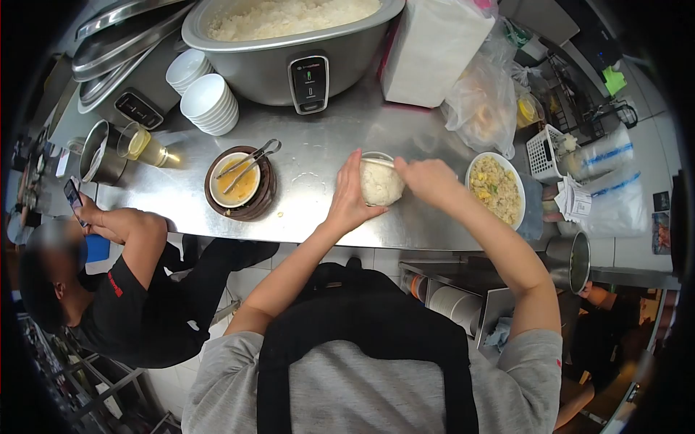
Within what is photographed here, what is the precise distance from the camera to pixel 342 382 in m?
0.15

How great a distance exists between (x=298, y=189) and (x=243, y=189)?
0.11 m

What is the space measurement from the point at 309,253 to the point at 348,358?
0.20 m

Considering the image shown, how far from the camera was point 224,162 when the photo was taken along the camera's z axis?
0.39 m

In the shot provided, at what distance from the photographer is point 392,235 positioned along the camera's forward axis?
2.097 ft

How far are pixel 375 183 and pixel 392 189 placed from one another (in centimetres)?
3.6

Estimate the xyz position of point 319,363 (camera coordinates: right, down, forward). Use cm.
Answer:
(-2.5, 12.2, 16.9)

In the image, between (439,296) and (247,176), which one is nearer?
(247,176)

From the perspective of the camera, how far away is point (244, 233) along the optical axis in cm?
43.2

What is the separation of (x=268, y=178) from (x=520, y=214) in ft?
1.96

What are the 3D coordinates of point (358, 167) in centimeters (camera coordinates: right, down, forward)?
(1.9, -10.1, 37.9)

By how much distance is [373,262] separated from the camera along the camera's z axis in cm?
127.0

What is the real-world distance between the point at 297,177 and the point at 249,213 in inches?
5.03

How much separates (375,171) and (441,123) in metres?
0.30

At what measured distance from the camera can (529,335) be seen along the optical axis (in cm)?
17.0

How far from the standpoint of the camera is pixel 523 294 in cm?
23.1

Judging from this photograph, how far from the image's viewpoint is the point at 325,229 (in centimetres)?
37.7

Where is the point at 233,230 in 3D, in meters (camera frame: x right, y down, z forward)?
(-0.242, 0.010, 0.430)

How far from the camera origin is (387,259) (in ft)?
4.15
